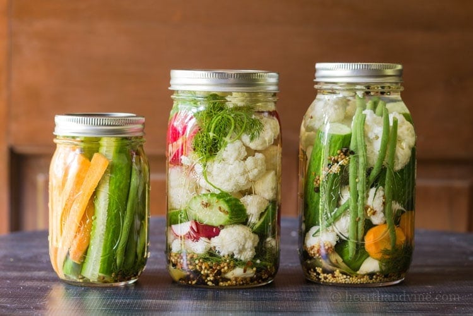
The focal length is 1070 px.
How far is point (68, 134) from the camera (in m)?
0.88
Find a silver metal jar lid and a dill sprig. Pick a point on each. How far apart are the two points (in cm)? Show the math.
Silver metal jar lid: pixel (224, 81), depth ≈ 87.3 cm
Dill sprig: pixel (222, 126), depth ≈ 86.9 cm
Gap across the image ≈ 3.7 cm
Depth gap = 87.3 - 86.9 = 0.4 cm
Distance = √(gap across the image² + depth gap²) = √(3.7² + 0.4²) = 3.7 cm
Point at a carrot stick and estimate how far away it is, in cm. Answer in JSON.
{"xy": [56, 198], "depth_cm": 89.1}
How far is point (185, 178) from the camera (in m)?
0.88
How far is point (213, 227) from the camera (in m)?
0.87
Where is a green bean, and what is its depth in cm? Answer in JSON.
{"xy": [353, 185], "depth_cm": 88.1}
